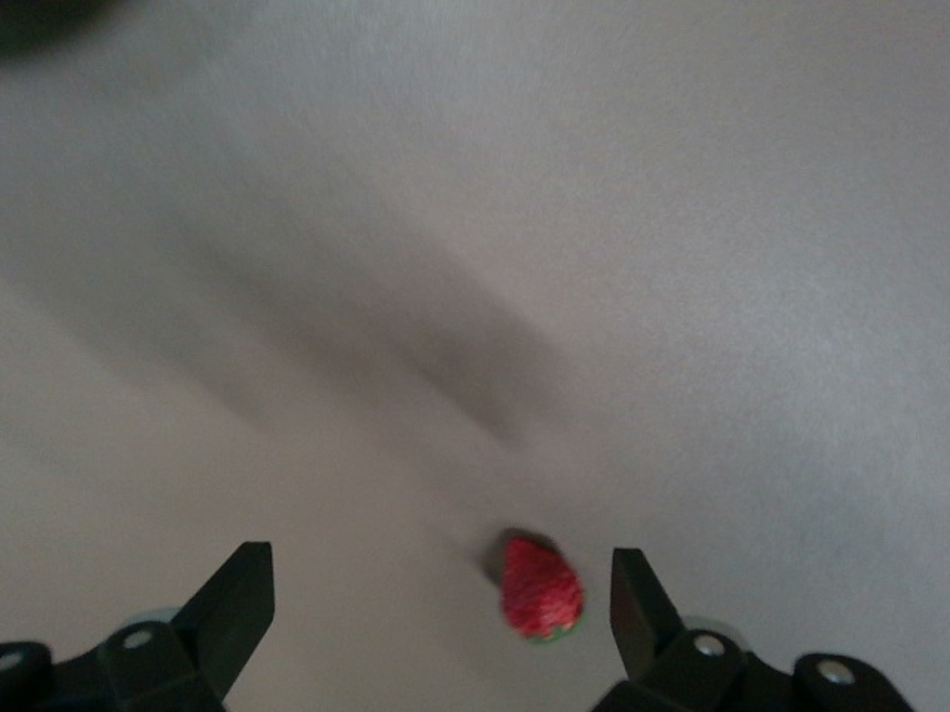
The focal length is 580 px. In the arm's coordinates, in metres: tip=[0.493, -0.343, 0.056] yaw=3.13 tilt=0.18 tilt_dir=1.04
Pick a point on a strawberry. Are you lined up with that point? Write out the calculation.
Strawberry: pixel (542, 588)
Spot straight below the gripper: (467, 484)
Error right in the picture ~ 0.028 m
Error up in the picture ~ -0.031 m
Picture right, in the arm's axes = (cos(yaw), sin(yaw)) = (cos(3.13), sin(3.13)) = (-1.000, 0.012)
Picture up, in the arm's axes = (-sin(yaw), cos(yaw)) = (-0.012, -1.000)
Move = error right * picture right + error up * picture up = 0.028 * (-1.000, 0.012) + (-0.031) * (-0.012, -1.000) = (-0.028, 0.031) m
Goal = tip + move = (0.493, -0.343) + (-0.028, 0.031) = (0.465, -0.312) m
Distance to move = sqrt((-0.028)**2 + 0.031**2) = 0.042 m
Lined up (within 0.02 m)? 0.042 >= 0.02, so no
